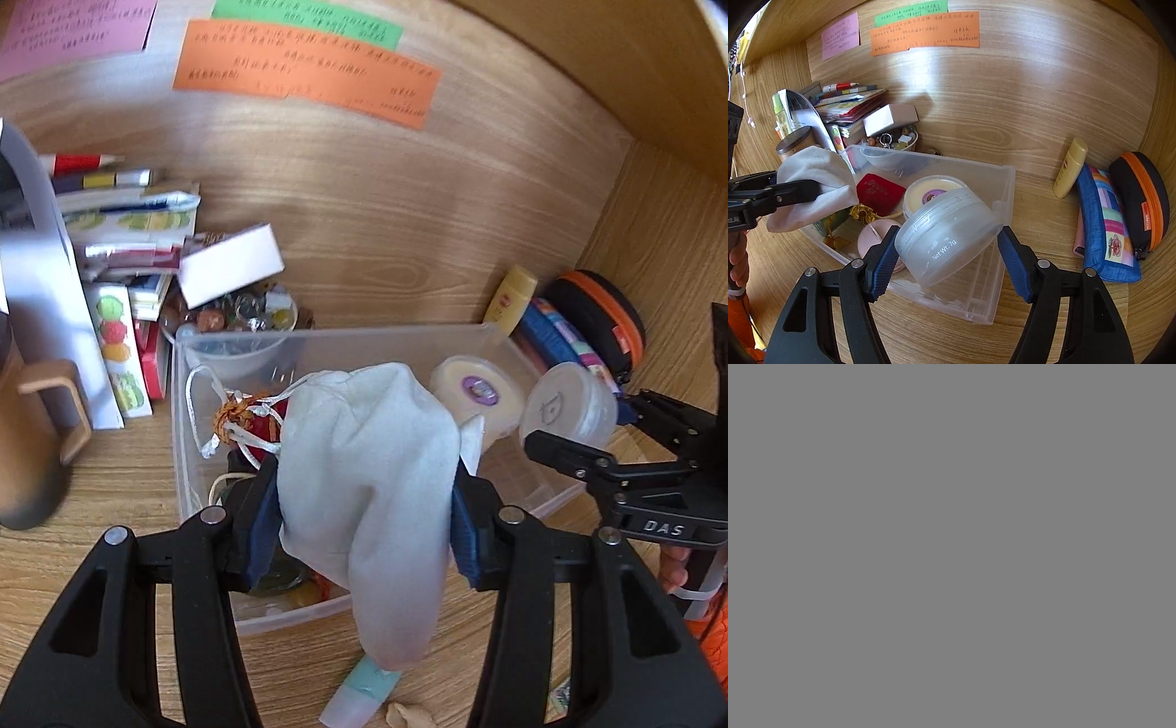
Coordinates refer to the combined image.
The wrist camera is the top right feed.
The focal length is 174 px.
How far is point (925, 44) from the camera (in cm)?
21.1
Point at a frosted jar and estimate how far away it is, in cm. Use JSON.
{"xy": [946, 238], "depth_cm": 7.9}
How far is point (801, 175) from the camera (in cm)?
11.0
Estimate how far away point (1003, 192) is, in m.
0.22
